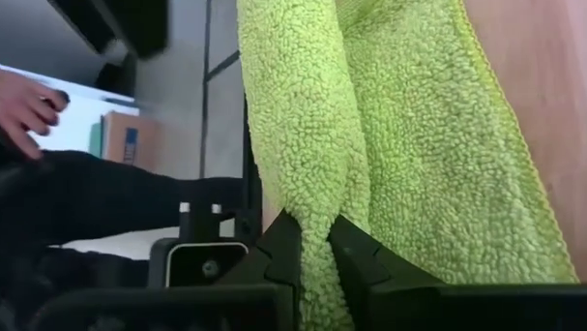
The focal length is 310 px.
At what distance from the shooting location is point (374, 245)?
0.08 metres

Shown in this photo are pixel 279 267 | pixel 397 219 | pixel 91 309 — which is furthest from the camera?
pixel 397 219

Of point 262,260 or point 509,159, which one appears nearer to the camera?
point 262,260

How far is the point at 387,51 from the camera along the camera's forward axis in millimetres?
137

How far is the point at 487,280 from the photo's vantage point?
97 mm

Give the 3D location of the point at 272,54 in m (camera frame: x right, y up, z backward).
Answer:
(-0.009, 0.044, -0.125)

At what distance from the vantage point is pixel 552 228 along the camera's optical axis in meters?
0.10

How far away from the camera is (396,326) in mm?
50

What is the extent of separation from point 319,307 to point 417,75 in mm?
97

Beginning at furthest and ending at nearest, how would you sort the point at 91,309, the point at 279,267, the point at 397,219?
1. the point at 397,219
2. the point at 279,267
3. the point at 91,309

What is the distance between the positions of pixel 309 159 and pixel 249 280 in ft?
0.17

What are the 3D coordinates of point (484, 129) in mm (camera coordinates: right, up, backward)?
(66, 13, -110)

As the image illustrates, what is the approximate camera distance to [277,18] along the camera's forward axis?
5.09 inches

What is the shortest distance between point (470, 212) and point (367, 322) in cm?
6.4

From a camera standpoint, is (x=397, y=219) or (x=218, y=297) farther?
(x=397, y=219)

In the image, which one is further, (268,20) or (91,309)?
(268,20)

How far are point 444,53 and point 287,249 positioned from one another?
0.10 meters

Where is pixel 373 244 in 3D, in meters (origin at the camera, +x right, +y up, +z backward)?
(0.020, -0.019, -0.077)

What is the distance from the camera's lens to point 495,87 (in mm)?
114

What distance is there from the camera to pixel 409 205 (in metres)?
0.11

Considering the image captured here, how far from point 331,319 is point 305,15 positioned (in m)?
0.11

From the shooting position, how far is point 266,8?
13.3 centimetres
